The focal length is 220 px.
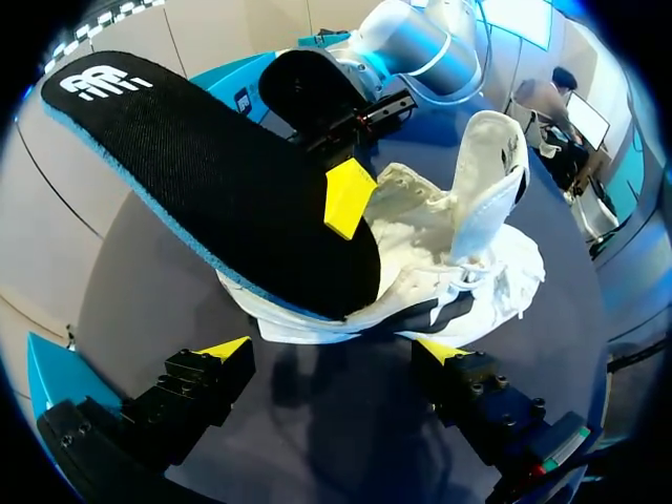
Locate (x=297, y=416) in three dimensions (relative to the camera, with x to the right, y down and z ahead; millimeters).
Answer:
(-31, 137, 154)

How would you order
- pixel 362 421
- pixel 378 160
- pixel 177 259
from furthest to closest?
pixel 378 160
pixel 177 259
pixel 362 421

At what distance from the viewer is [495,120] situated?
71 mm

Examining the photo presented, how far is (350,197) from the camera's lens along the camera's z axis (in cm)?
11.3

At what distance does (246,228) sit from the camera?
0.247 ft

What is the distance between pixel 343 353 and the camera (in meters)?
0.180

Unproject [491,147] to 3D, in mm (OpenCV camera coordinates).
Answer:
(82, -57, 83)

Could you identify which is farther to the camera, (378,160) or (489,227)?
(378,160)

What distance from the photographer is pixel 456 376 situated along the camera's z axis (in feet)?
0.224

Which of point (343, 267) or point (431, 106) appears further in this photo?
point (431, 106)

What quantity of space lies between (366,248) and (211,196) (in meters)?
0.094

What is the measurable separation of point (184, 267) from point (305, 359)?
189 millimetres

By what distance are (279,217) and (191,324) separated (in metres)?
0.195

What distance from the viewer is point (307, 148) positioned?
16.3 cm

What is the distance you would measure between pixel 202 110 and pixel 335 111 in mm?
114

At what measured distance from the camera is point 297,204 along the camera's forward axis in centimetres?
9.7

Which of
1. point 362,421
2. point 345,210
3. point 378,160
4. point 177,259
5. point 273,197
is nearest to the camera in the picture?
point 273,197

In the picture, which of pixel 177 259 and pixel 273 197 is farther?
pixel 177 259

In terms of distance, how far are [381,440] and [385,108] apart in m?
0.265

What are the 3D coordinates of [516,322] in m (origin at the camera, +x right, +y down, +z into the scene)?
(0.195, 0.070, 0.171)

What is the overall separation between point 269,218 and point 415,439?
0.669ft

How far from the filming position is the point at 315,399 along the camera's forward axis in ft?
0.530

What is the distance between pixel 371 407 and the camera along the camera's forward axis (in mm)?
154
